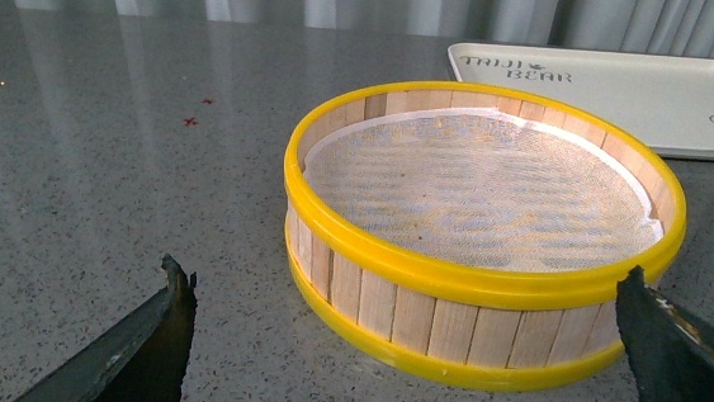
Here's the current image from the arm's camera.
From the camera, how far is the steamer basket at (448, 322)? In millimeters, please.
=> 215
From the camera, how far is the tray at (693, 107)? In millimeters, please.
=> 559
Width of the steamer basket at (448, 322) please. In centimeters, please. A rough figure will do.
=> 18
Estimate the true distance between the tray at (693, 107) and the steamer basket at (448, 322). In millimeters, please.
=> 504
